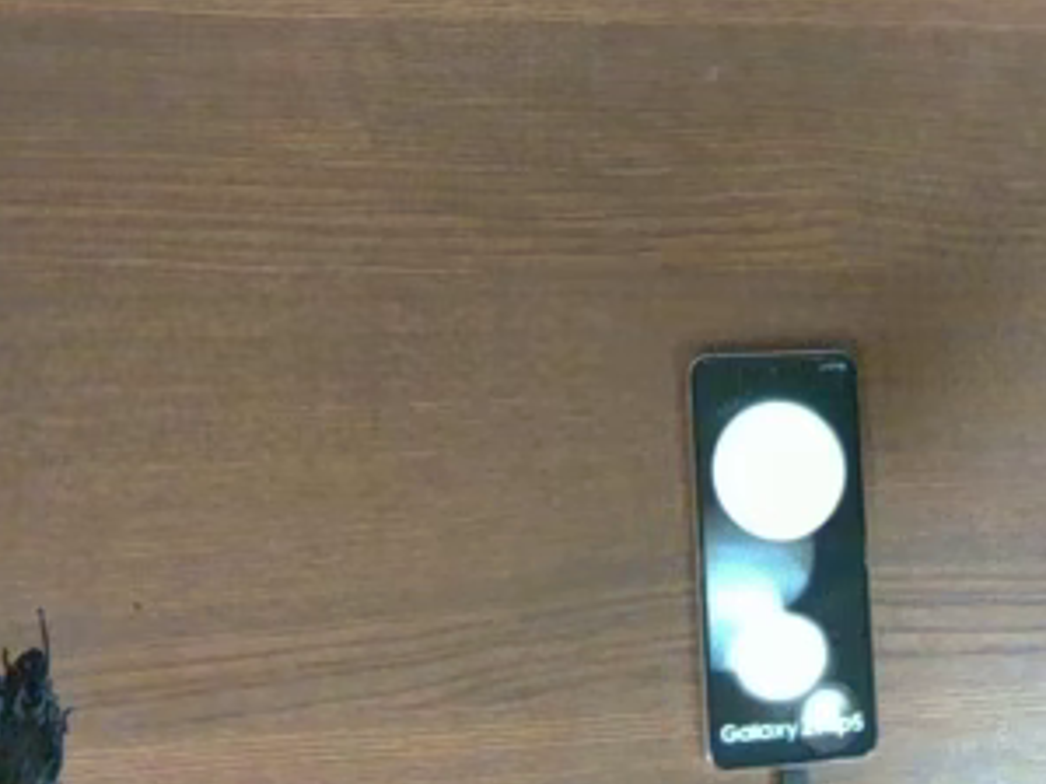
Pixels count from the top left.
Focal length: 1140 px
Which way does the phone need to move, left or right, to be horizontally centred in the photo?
left

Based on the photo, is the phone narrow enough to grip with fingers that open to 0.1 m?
Yep

